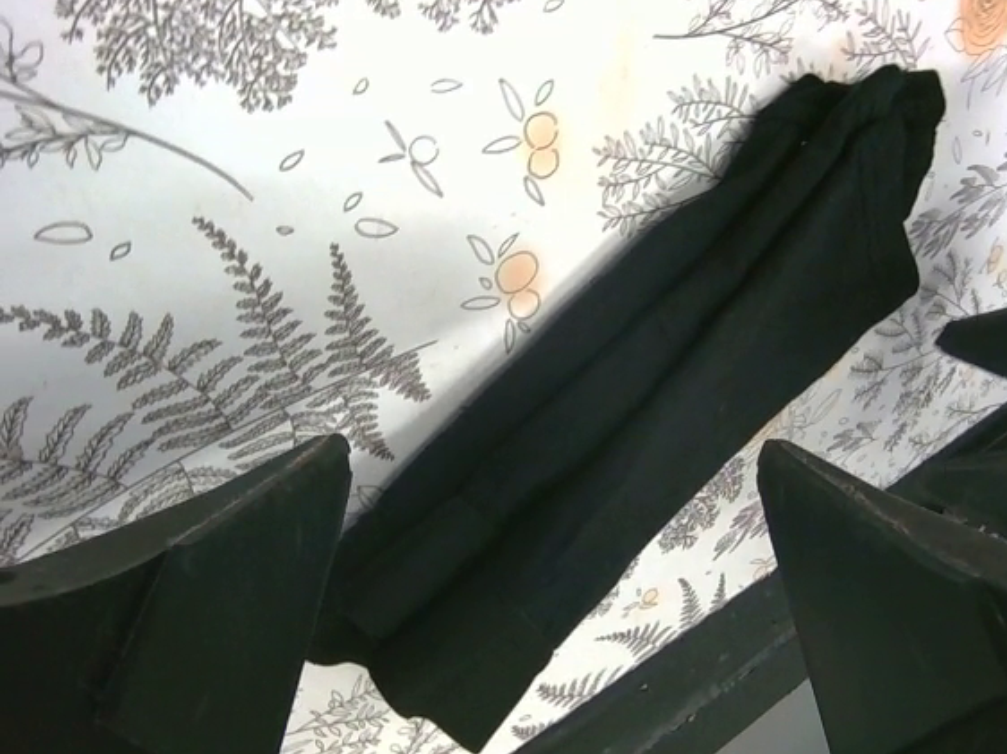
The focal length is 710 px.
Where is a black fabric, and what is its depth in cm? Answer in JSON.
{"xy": [520, 516], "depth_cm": 20.6}
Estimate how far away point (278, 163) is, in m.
0.144
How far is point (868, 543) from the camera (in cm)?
9.9
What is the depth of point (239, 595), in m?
0.100
